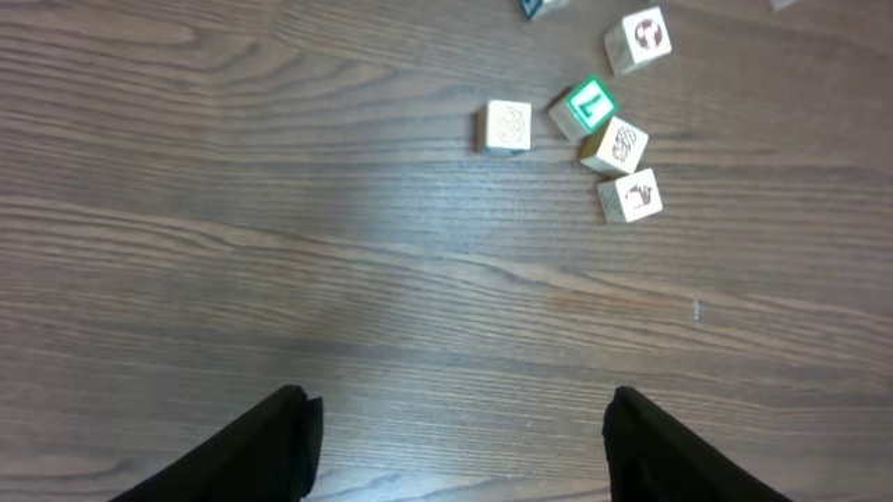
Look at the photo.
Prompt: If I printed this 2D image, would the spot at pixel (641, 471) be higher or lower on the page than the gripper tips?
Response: The spot at pixel (641, 471) is lower in the 2D image.

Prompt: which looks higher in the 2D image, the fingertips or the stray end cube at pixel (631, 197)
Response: In the 2D image, the stray end cube at pixel (631, 197) appears higher than the fingertips.

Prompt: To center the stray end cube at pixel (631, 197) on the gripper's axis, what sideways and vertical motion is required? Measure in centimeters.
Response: It's 12.8 cm right and 3.2 cm down.

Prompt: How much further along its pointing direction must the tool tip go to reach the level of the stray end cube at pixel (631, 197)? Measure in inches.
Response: Around 9.0 in to go.

